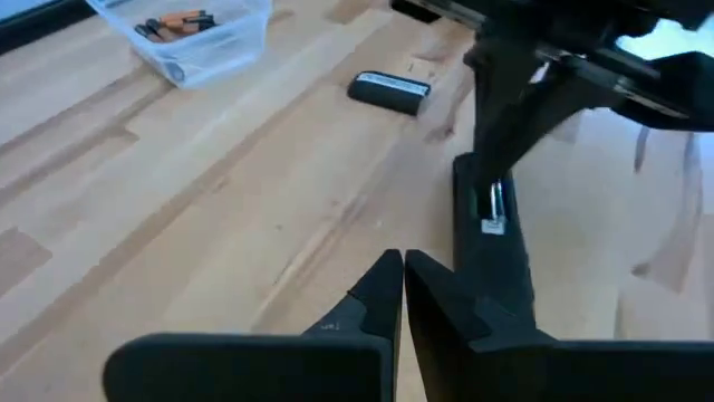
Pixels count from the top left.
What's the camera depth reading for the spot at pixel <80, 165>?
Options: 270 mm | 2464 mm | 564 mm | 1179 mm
270 mm
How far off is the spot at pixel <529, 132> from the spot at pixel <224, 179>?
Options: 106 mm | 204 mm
204 mm
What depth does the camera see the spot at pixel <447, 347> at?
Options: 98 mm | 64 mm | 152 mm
64 mm
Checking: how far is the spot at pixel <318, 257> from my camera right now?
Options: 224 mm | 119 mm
224 mm
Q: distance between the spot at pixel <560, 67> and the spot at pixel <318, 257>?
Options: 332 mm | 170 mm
170 mm
